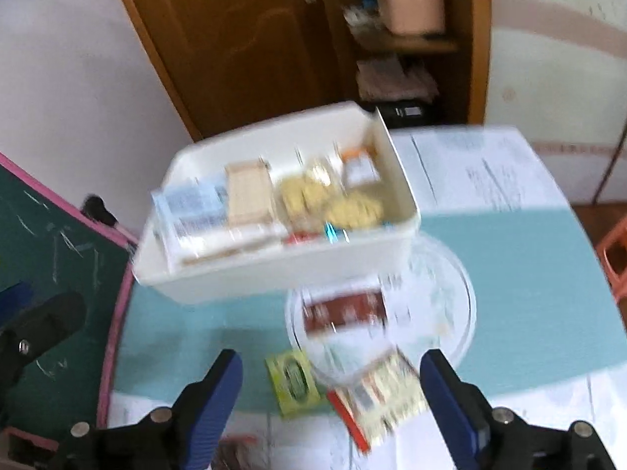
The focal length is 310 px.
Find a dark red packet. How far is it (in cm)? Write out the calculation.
Pixel: (345, 313)
Edge pixels: (302, 318), (384, 305)
Size in the image = √((384 - 302)² + (318 - 305)²) = 83 px
Physical size ≈ 8.8 cm
Distance = focal length · physical size / size in the image = 310 · 8.8 / 83 = 32.9 cm
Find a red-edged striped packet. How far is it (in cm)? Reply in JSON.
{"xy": [382, 395], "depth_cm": 25.1}
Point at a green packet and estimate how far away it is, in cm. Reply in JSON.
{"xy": [292, 380], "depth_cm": 27.5}
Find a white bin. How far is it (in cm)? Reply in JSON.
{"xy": [275, 268], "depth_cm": 29.3}
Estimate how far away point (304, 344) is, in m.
0.311
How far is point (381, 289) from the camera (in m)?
0.326
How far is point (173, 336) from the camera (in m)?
0.346
